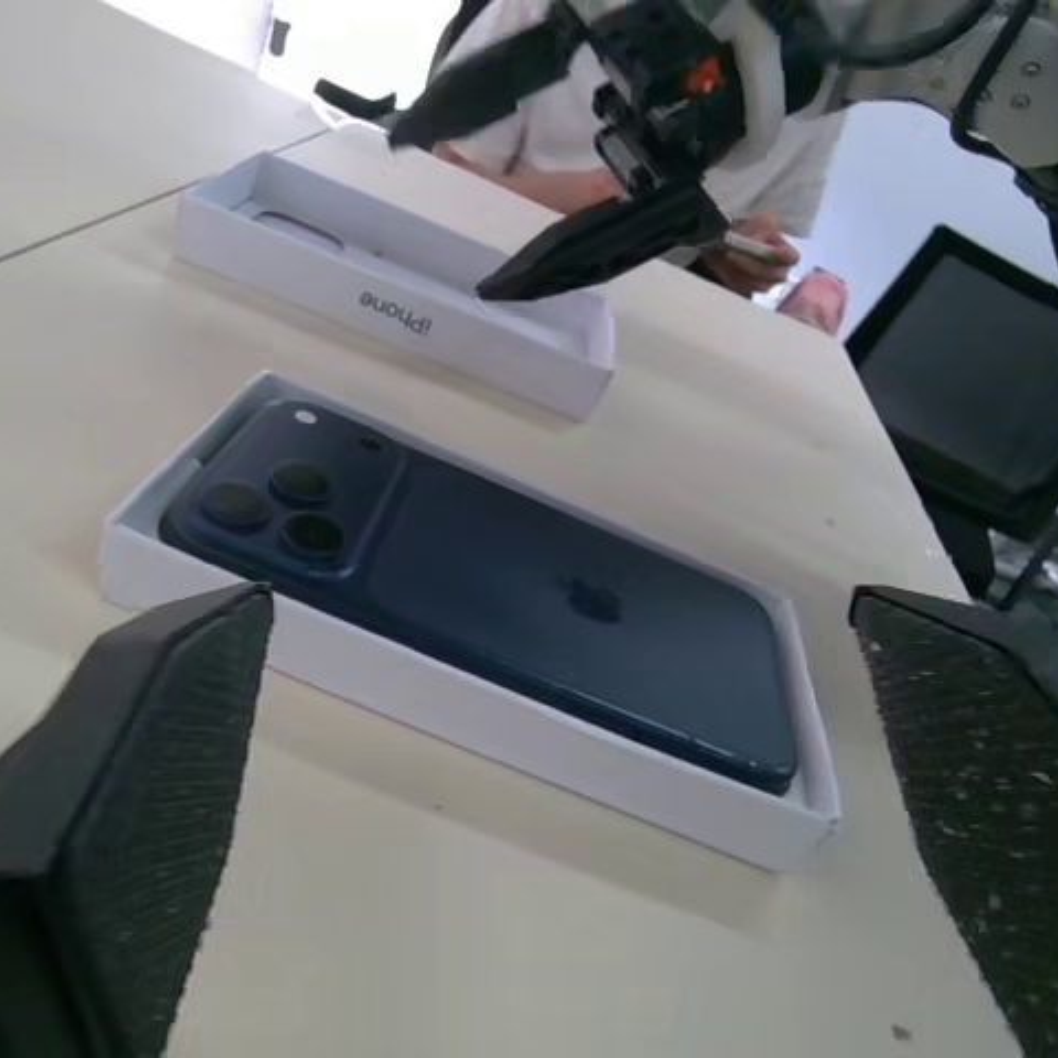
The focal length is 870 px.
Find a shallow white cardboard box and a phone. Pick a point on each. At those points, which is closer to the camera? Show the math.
Shallow white cardboard box: pixel (349, 662), depth ~ 19.8 cm
Phone: pixel (364, 527), depth ~ 22.1 cm
Comparison: 19.8 < 22.1
Closer to the camera: shallow white cardboard box
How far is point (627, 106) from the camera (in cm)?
28.7
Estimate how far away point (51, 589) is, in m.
0.198
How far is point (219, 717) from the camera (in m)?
0.084
